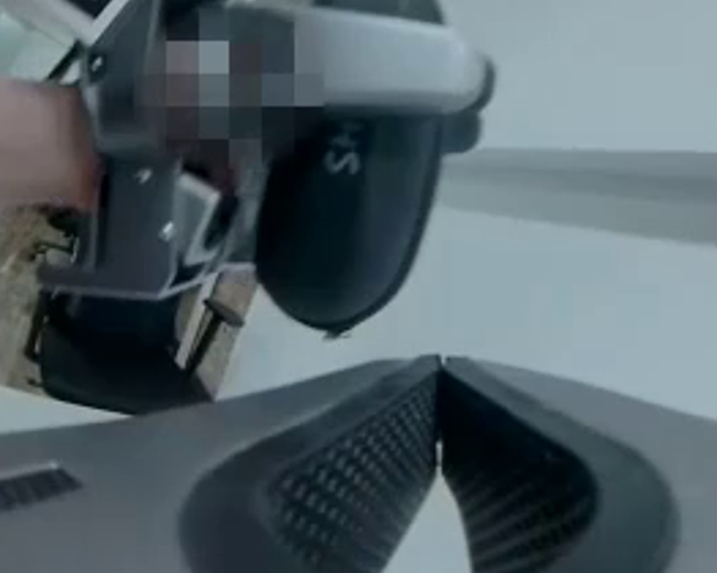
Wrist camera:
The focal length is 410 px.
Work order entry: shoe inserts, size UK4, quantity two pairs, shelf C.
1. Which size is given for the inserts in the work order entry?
Size UK4
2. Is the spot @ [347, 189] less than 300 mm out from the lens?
Yes
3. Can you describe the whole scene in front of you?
Your two gripper fingers, with dark textured pads, meet at the bottom of the view over a pale surface. Above them is a dark, rounded object with pale lettering, next to a grey mechanical device and part of someone's arm or hand. A black chair and a brownish floor show at the left.
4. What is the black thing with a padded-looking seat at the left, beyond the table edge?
It looks like a black chair standing on the floor beyond the table.
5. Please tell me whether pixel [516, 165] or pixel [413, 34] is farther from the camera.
Pixel [516, 165] is farther.
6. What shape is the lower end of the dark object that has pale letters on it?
Rounded, like a blunt oval
